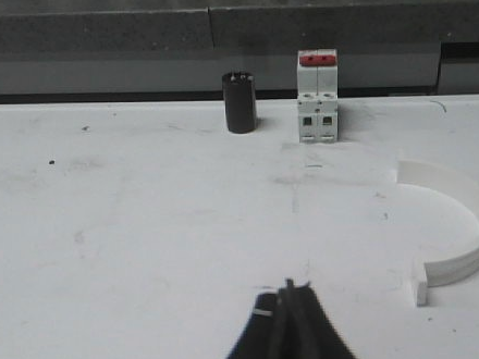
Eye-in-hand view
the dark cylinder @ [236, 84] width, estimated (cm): 2.9
